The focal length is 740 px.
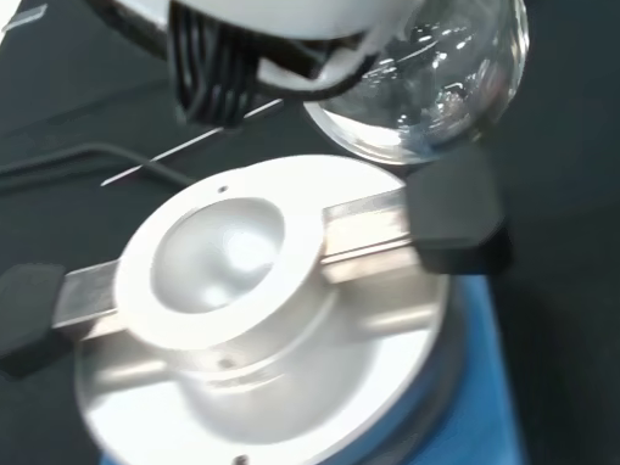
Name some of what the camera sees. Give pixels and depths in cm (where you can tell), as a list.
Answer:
- central hollow (222, 259): 26.3 cm
- bulb (440, 66)

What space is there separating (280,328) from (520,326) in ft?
0.460

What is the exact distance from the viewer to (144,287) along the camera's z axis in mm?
254

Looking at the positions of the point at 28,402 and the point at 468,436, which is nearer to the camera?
the point at 468,436

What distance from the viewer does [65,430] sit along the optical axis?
386mm

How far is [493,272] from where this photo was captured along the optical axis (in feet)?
0.733

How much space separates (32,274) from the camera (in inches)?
11.33

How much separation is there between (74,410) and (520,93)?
11.73 inches

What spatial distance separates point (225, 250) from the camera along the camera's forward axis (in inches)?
10.37

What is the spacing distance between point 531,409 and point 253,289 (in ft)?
0.431

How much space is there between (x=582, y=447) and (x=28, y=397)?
28.5cm

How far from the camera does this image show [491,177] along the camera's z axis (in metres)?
0.229

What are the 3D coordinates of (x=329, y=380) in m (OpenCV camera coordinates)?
(0.006, 0.047, 0.236)

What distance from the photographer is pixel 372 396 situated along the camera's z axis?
0.227 m

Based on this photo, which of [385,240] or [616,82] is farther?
[616,82]

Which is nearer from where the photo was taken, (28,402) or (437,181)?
(437,181)

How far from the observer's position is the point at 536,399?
11.98 inches

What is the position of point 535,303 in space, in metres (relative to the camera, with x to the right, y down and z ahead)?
(0.101, 0.032, 0.333)
